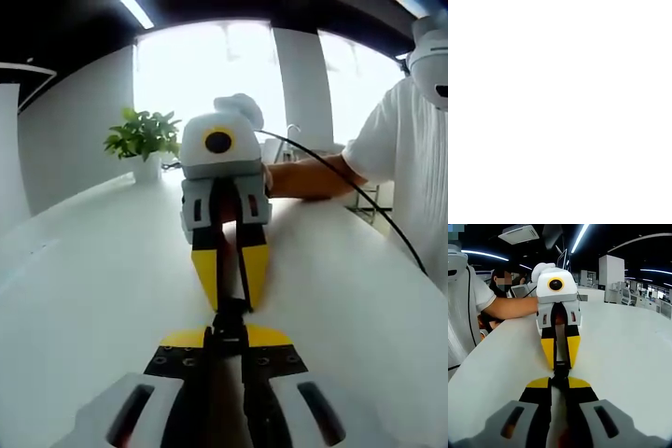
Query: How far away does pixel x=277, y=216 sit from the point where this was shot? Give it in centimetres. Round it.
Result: 32 centimeters
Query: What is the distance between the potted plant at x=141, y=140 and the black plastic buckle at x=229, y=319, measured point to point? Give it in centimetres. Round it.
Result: 78 centimeters
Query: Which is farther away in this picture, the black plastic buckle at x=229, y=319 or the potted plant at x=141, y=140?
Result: the potted plant
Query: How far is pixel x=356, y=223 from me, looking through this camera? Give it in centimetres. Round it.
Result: 27 centimeters
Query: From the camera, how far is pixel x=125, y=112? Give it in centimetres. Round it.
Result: 73 centimeters
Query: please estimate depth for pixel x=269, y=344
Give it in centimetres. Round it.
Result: 8 centimeters
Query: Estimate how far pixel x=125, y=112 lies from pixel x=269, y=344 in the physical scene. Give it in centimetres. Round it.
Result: 99 centimeters
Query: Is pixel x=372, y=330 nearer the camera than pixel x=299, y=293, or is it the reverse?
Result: pixel x=372, y=330
